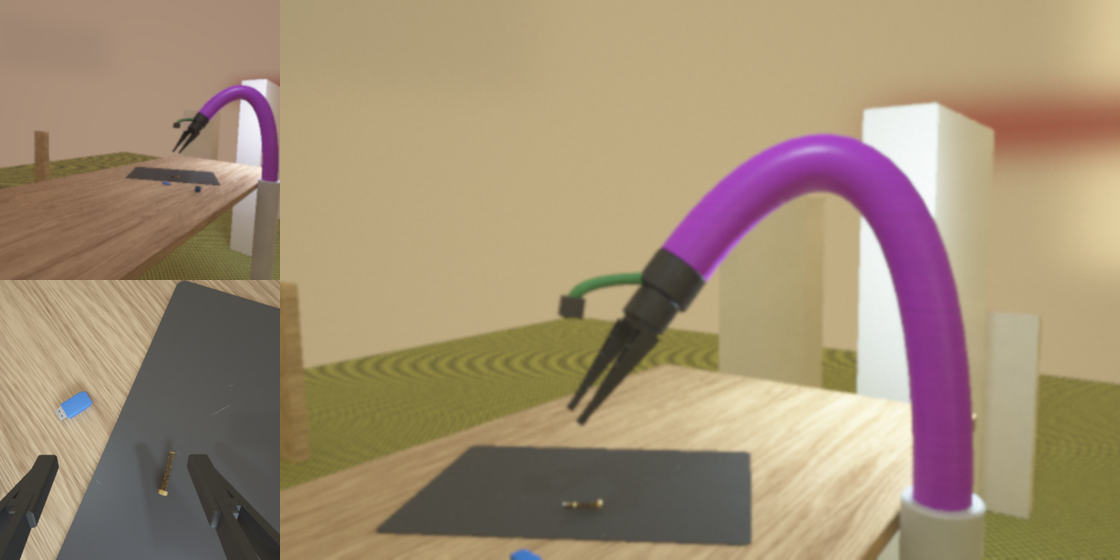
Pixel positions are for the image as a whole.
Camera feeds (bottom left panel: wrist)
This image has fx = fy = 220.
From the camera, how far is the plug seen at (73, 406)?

0.228 meters.

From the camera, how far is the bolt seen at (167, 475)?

0.215 meters.

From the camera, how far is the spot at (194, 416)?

0.233 meters.

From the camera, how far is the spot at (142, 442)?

0.228 meters.

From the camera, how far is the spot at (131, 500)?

0.217 meters.

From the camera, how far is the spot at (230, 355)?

0.245 meters.

